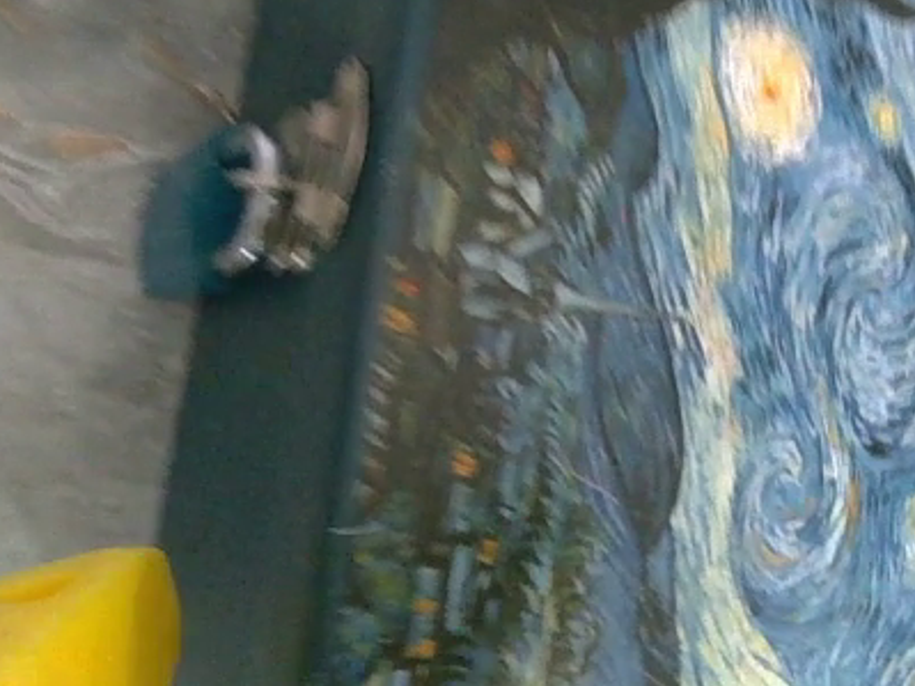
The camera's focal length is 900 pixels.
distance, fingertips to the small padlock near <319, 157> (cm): 5.6
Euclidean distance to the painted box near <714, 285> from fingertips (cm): 4.9
